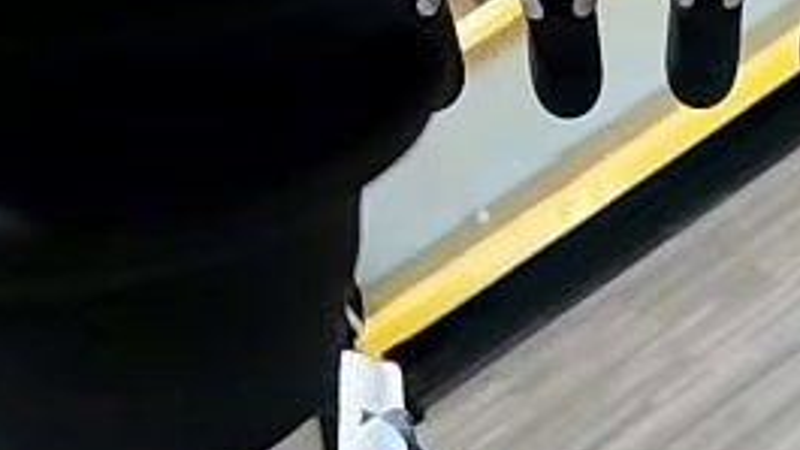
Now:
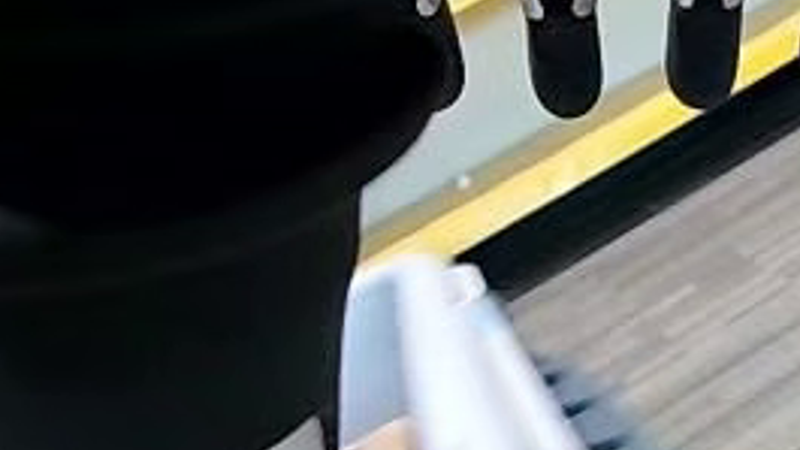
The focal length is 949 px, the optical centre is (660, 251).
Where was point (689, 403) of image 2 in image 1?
[716, 420]
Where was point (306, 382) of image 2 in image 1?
on the gripper
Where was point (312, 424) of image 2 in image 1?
on the gripper
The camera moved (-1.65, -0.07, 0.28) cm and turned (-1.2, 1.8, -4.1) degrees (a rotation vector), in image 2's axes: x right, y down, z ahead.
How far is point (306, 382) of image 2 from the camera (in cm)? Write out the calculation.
Match in image 1: it moves with the camera, so can't triangulate
Estimated depth ~ 6.5 cm
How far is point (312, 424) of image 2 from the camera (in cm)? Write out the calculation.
Match in image 1: it moves with the camera, so can't triangulate
Estimated depth ~ 6.8 cm
